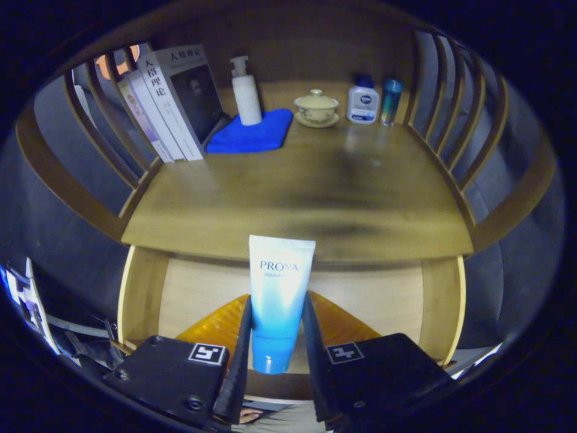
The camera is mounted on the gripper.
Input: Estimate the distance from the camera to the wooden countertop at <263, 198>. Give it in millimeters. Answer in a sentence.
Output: It's 242mm away.
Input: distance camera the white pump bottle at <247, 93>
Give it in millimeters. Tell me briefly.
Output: Somewhere near 284mm.
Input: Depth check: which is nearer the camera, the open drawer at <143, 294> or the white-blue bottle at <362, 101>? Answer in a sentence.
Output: It looks like the open drawer is nearer.
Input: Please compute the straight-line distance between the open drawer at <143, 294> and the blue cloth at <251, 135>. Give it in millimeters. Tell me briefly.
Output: Best guess: 368mm.
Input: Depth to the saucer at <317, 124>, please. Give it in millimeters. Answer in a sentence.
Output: Its depth is about 319mm.
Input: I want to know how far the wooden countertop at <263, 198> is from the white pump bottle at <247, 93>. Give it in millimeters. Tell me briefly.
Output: Close to 246mm.
